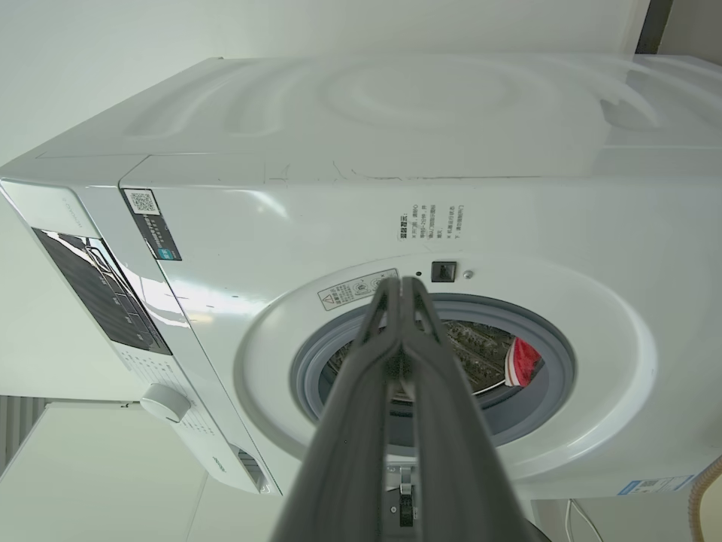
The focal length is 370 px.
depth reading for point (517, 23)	0.670 m
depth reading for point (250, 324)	0.366 m
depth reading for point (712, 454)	0.496 m
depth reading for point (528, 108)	0.374 m
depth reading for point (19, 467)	1.345 m
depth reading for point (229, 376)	0.426 m
